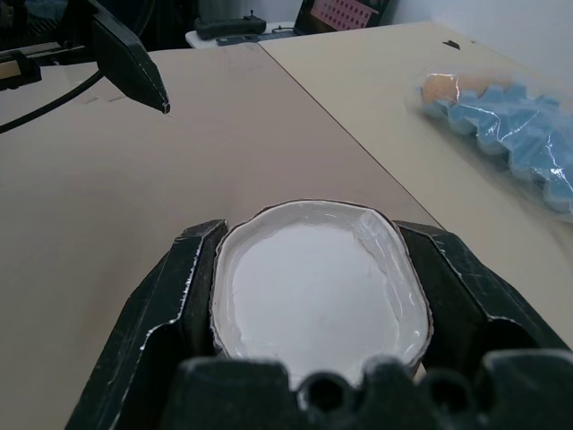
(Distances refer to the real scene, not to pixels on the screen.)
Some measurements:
As the crow flies, the point at (52, 45) to the point at (534, 176) is 392 mm.
The distance from the camera to the point at (52, 45) minus the distance to the point at (253, 330) comes out to 98 mm.
Along the camera's viewing axis, the point at (478, 215) is 334 mm out.
The point at (34, 41) is at a depth of 165 mm.
Compared with the point at (534, 176), the point at (289, 87) is farther from the lens by 164 mm.
The estimated depth of the point at (413, 209) from the camera is 335 mm.
Between the point at (413, 209) and the point at (289, 87), the distance is 264 mm.
